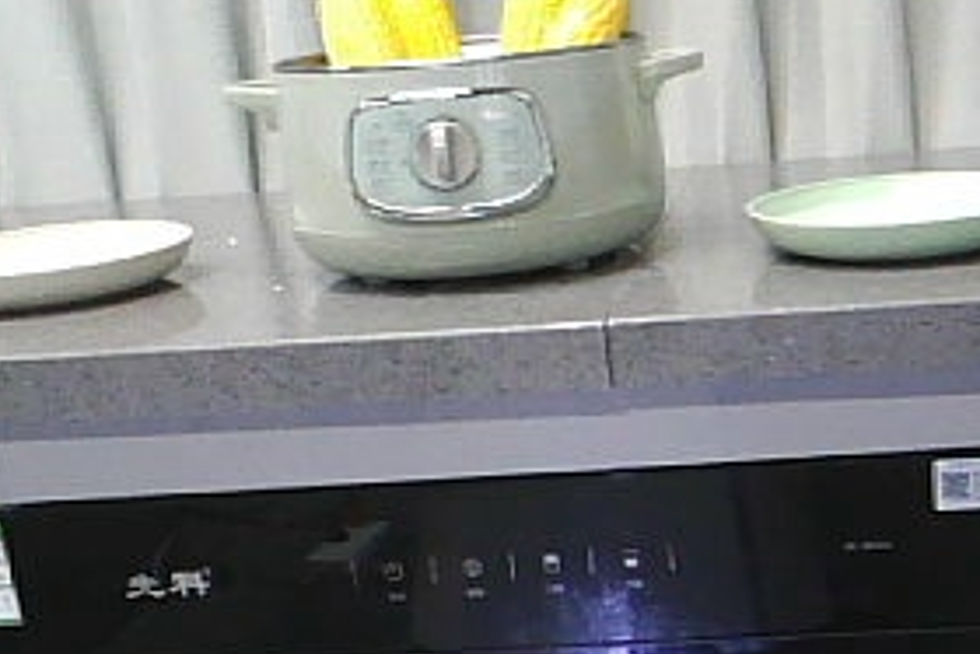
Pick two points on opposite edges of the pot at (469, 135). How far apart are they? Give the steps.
Actual span ≈ 12.5 cm
Edges: (462, 59), (484, 274)
Span in the image = √((484 − 462)² + (274 − 59)²) = 216 px
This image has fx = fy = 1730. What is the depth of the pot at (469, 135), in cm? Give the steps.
Depth = focal length × actual span ÷ span in the image = 1730 × 12.5 ÷ 216 = 100.1 cm
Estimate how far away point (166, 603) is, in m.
1.039
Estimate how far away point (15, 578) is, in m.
1.038
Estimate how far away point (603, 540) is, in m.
1.012
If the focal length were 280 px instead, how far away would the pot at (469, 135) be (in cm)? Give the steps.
Depth = focal length × actual span ÷ span in the image = 280 × 12.5 ÷ 216 = 16.2 cm
